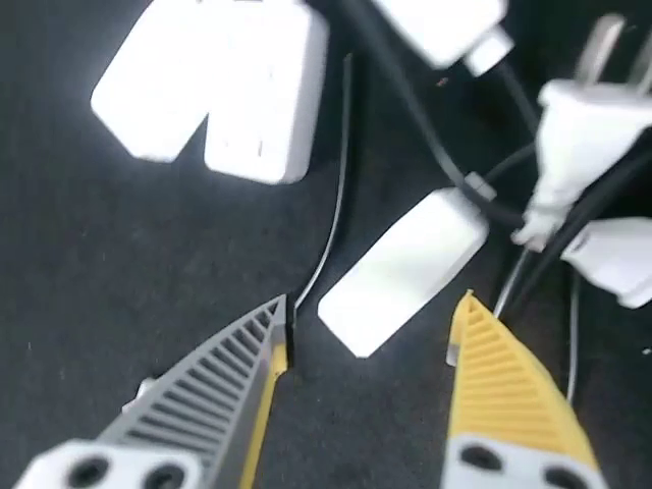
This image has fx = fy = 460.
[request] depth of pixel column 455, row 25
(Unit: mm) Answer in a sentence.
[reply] Seen from the camera, pixel column 455, row 25 lies at a depth of 114 millimetres.
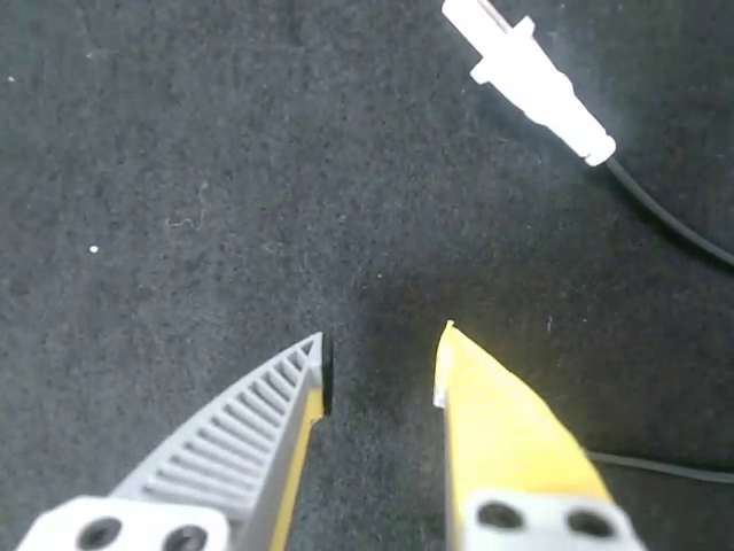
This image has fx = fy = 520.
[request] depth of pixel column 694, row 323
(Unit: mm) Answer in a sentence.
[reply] Seen from the camera, pixel column 694, row 323 lies at a depth of 136 millimetres.
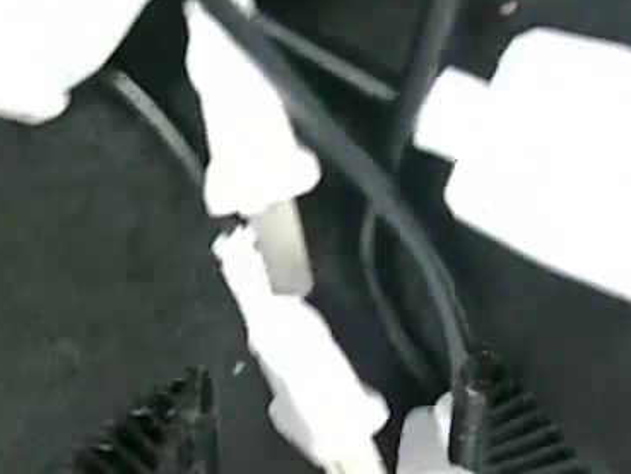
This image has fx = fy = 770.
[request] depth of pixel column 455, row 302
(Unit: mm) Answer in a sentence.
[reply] Seen from the camera, pixel column 455, row 302 lies at a depth of 135 millimetres.
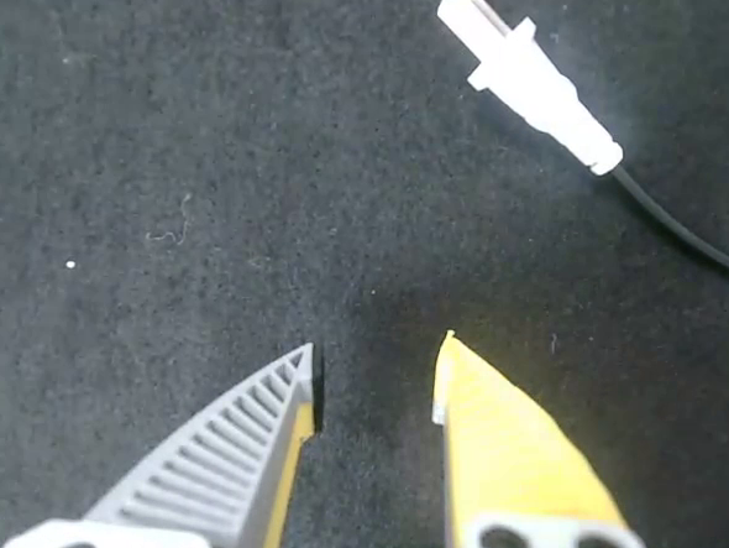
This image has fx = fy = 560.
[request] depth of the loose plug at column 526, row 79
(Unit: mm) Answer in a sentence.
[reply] Seen from the camera, the loose plug at column 526, row 79 lies at a depth of 120 millimetres.
